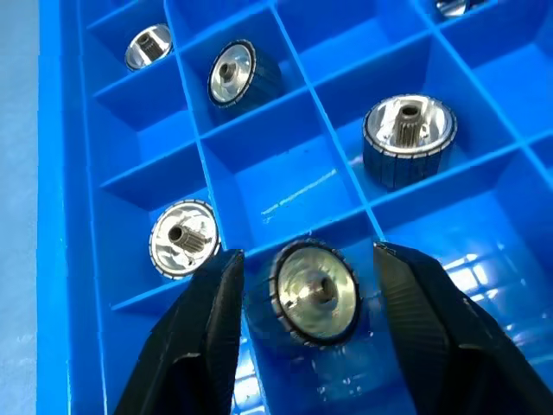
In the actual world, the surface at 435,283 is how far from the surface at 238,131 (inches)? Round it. 4 inches.
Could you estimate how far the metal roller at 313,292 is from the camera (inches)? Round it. 4 inches.
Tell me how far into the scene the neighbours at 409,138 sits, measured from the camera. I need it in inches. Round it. 5 inches.
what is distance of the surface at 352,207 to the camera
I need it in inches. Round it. 6 inches.
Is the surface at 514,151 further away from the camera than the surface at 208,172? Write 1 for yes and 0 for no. 0
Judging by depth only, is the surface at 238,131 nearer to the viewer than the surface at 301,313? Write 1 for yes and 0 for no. 0
